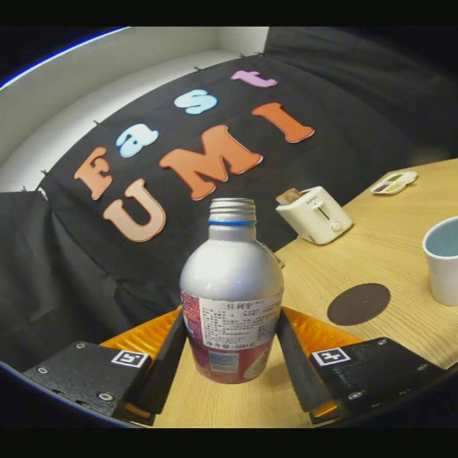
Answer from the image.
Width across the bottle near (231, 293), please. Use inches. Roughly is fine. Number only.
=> 2
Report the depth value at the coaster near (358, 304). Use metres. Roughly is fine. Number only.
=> 0.24
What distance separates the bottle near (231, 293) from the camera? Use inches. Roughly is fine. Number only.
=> 4
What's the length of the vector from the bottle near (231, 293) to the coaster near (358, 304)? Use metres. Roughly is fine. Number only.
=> 0.23
